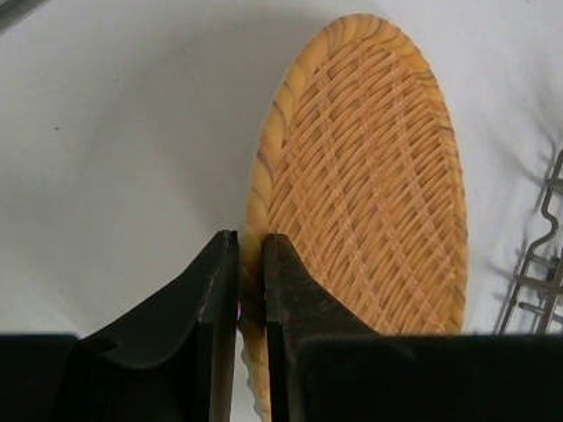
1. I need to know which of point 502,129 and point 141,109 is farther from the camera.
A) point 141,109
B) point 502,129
B
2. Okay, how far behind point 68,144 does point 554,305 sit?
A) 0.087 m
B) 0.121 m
B
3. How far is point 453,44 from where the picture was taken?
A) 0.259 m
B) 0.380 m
A
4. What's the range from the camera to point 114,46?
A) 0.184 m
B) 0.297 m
A
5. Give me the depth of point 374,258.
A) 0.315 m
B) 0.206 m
B
